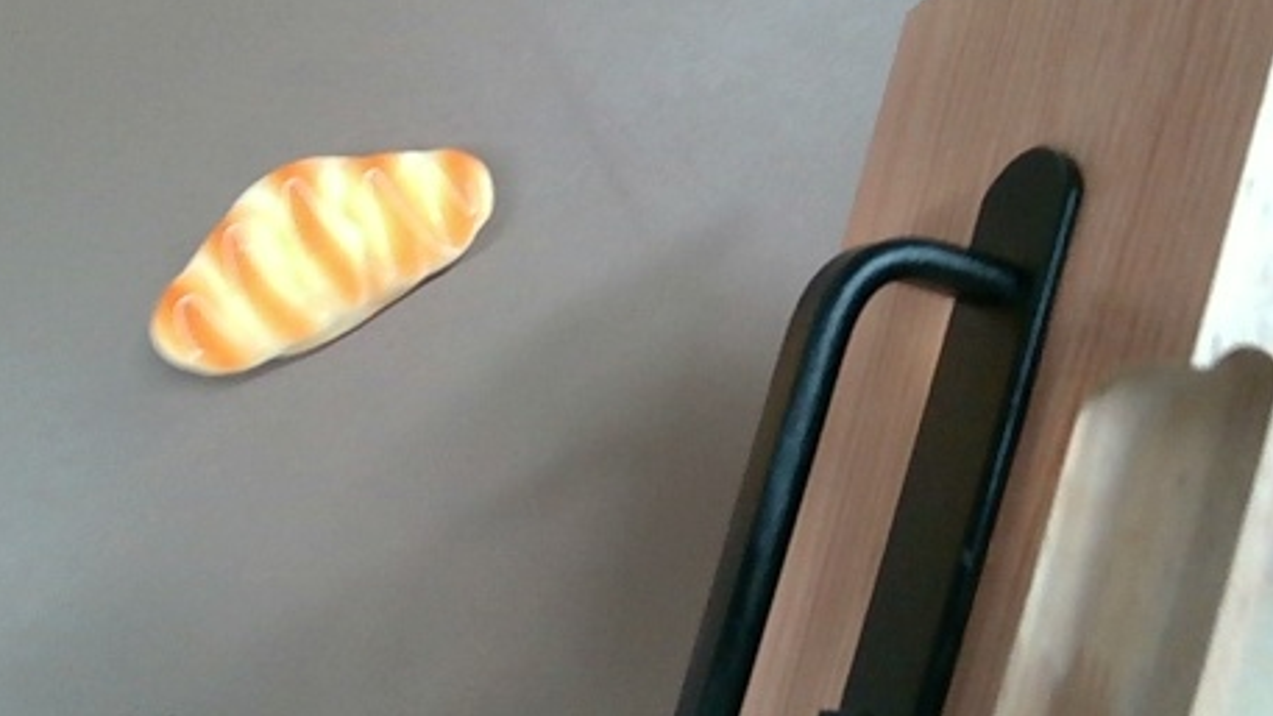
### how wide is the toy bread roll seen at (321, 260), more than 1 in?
yes

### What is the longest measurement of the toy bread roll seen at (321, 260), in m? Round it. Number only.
0.13

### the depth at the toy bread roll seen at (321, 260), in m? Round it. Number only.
0.38

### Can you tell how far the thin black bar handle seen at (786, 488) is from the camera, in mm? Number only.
168

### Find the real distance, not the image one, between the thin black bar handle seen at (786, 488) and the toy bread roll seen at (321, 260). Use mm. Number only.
252

